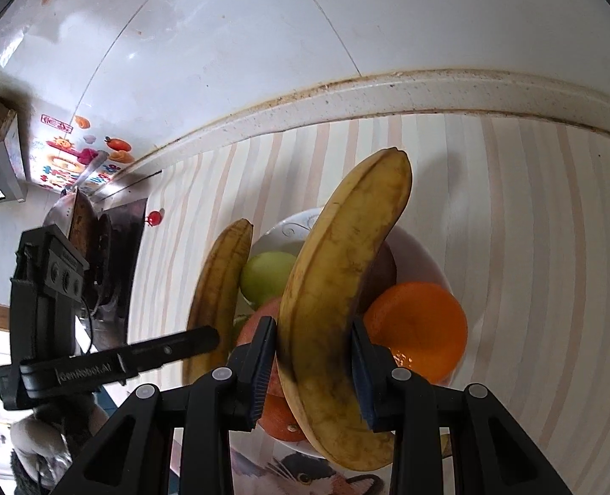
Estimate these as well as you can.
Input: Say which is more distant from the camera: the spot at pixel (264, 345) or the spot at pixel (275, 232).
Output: I'd go with the spot at pixel (275, 232).
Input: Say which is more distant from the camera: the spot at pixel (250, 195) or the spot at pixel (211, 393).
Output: I'd go with the spot at pixel (250, 195).
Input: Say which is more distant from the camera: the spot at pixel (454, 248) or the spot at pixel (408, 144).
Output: I'd go with the spot at pixel (408, 144).
